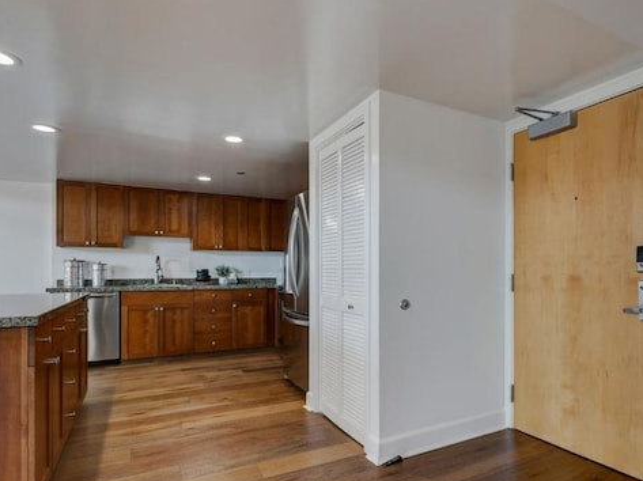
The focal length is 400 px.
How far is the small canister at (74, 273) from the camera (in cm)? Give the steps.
Opposite edges: (74, 258), (74, 289)
Real size ~ 36.5 cm
Size in the image = 289 - 258 = 31 px
Distance = focal length * real size / size in the image = 400 * 36.5 / 31 = 471.0 cm
